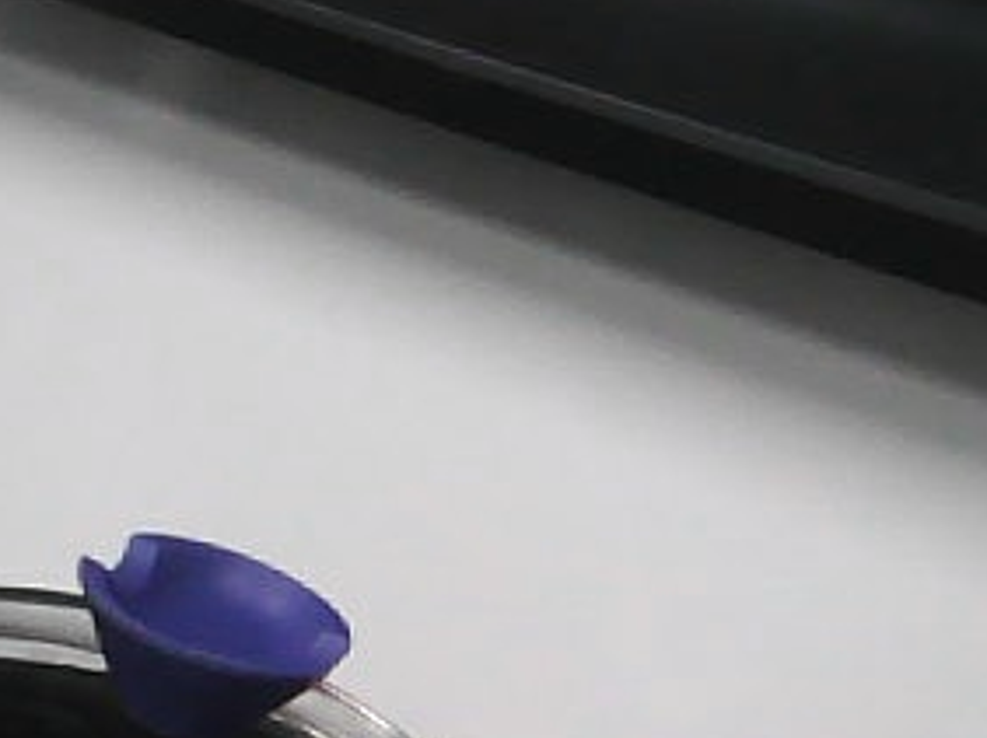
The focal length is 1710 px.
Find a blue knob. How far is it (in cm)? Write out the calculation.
Position in the image: (211, 638)
Endpoints: (109, 661), (312, 593)
Apparent size = √((312 - 109)² + (661 - 593)²) = 214 px
Actual size ≈ 5.0 cm
Distance from the camera = focal length · actual size / apparent size = 1710 · 5.0 / 214 = 40.0 cm
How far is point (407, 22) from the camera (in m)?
0.571
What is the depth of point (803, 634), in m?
0.579
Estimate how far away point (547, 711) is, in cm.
62.3
